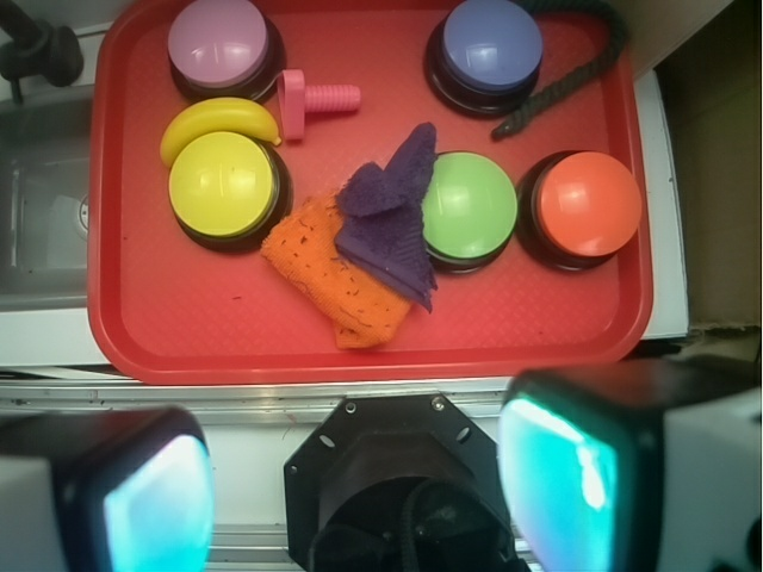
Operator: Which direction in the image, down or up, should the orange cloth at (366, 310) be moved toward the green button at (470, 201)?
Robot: up
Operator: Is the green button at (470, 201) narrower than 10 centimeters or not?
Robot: yes
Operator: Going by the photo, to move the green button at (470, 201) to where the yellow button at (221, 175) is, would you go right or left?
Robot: left
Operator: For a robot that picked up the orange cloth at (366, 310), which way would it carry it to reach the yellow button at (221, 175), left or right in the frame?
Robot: left
